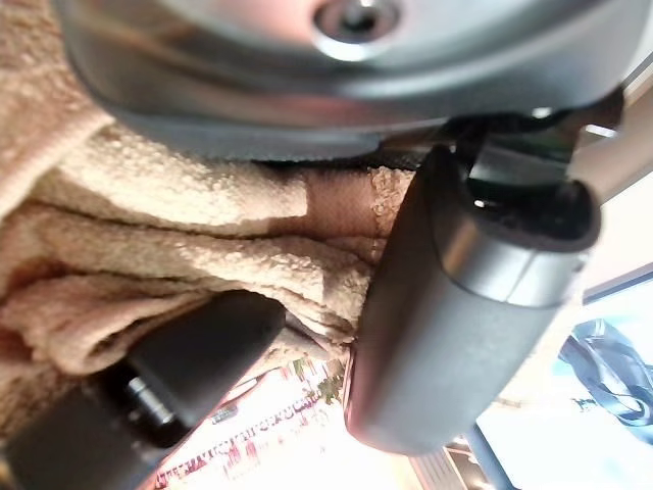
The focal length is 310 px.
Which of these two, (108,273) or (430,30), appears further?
(108,273)

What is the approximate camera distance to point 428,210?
6.2 cm

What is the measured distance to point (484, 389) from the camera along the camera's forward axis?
7.6cm

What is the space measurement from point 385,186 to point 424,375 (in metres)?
0.054

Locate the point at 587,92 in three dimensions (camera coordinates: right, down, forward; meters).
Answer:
(0.041, -0.028, 0.051)

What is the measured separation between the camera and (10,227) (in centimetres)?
7.2

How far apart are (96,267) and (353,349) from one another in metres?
0.070

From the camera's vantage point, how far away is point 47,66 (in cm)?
6.5

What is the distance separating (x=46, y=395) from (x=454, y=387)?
9.6cm

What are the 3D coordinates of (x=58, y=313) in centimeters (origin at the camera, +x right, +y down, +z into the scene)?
(-6.4, 1.2, 6.9)

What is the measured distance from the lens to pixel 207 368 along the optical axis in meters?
0.074

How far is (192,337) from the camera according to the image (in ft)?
0.244

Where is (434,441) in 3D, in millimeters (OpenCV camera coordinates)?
(26, 53, 90)

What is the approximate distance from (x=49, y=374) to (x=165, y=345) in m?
0.026

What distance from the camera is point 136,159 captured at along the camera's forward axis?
0.223ft

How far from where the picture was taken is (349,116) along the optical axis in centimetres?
5.7

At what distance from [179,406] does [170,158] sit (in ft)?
0.180

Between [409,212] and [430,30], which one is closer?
[430,30]

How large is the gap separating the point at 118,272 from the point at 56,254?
0.046 ft

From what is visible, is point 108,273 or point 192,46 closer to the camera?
point 192,46

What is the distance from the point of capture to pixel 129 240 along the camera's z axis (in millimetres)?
73
